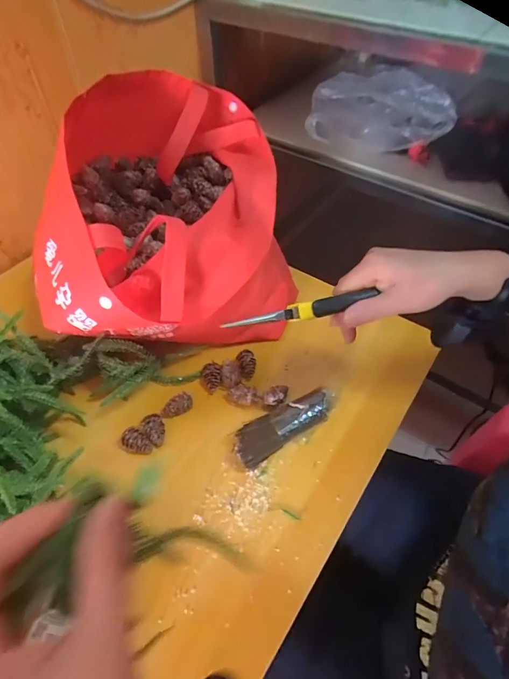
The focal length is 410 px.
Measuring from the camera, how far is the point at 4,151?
54.8 centimetres

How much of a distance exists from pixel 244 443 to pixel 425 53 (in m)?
0.601

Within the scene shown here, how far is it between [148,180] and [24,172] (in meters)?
0.181

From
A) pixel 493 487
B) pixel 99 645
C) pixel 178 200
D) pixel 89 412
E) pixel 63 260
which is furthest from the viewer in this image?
pixel 178 200

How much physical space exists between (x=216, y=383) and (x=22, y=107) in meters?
0.449

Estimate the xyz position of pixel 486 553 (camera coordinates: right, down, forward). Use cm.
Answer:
(13.5, 12.4, 23.6)

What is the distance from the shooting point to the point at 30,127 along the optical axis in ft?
1.831

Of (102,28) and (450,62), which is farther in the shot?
(450,62)

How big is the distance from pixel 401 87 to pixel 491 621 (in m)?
0.777

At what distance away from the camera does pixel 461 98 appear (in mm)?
735

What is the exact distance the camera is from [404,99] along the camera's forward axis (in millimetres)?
705

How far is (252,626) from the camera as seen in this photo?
1.112ft

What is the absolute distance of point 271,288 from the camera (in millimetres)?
516

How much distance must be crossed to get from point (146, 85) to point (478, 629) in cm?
60.7

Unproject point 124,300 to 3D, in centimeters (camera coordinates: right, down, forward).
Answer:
(-13.0, -3.9, 40.4)

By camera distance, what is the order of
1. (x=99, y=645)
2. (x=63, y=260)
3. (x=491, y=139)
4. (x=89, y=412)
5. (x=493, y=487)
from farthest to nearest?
(x=491, y=139) > (x=89, y=412) > (x=63, y=260) > (x=493, y=487) > (x=99, y=645)

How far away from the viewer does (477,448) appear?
0.509 meters

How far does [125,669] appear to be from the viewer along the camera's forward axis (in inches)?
5.92

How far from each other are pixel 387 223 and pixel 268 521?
579 mm

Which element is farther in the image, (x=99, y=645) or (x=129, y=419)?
(x=129, y=419)

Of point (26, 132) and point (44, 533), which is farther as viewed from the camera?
point (26, 132)

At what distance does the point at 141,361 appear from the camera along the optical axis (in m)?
0.452

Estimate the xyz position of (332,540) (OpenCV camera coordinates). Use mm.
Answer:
(73, 190, 382)
